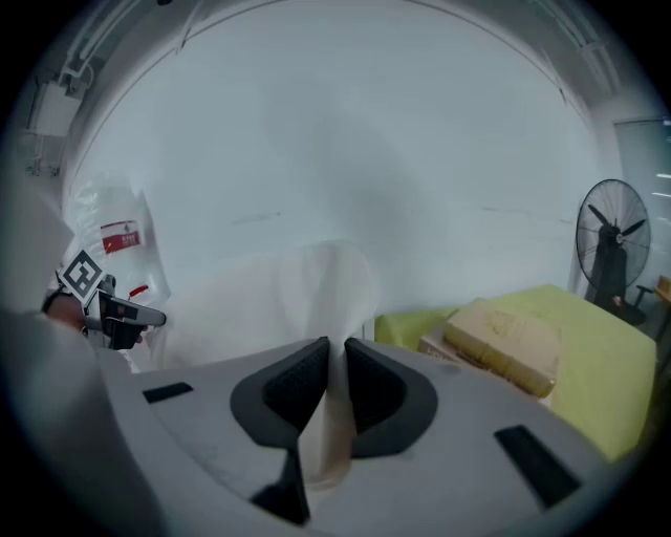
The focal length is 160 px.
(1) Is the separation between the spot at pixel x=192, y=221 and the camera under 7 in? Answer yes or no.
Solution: No
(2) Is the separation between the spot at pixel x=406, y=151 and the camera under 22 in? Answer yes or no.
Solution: Yes
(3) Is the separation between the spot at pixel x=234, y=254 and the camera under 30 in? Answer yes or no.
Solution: Yes
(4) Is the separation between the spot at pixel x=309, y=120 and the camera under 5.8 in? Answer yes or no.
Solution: No
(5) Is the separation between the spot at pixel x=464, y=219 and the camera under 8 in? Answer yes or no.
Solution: No
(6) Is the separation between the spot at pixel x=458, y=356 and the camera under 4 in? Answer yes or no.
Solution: No
